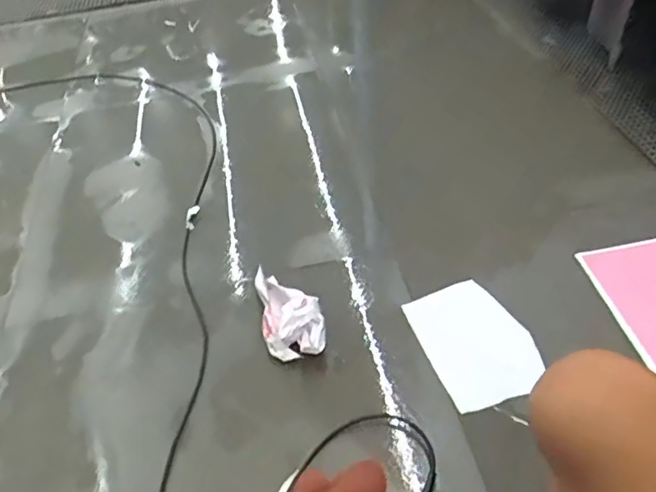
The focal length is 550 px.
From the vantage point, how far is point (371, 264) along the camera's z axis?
1.056 metres

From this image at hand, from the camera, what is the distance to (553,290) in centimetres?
118.9

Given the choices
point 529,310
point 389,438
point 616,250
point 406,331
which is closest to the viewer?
point 389,438

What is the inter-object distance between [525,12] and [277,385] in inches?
49.42

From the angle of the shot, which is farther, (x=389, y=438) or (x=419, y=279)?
(x=419, y=279)

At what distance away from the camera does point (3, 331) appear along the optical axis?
1071 millimetres

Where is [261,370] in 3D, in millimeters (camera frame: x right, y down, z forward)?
(-116, 216, 965)

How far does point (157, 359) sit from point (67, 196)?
0.544 metres

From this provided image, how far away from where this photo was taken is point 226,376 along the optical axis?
964mm

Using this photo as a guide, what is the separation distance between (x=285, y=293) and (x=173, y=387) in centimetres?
24.9

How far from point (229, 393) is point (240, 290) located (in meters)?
0.195

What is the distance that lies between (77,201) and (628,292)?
1223mm

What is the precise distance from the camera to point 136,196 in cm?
132.7

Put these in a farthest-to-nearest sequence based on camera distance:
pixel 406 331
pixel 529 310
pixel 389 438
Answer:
pixel 529 310, pixel 406 331, pixel 389 438

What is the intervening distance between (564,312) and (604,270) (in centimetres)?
17.6

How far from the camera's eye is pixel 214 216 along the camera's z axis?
1244 mm

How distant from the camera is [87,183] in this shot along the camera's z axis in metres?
1.335

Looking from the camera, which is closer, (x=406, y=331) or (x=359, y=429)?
(x=359, y=429)

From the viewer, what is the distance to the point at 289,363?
97.1 centimetres

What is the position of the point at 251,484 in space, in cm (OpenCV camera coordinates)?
(-11.5, 35.8, 84.0)

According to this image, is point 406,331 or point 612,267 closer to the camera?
point 406,331

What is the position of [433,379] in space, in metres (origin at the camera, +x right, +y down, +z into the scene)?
(0.172, 0.219, 0.915)

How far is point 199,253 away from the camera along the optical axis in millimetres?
1164
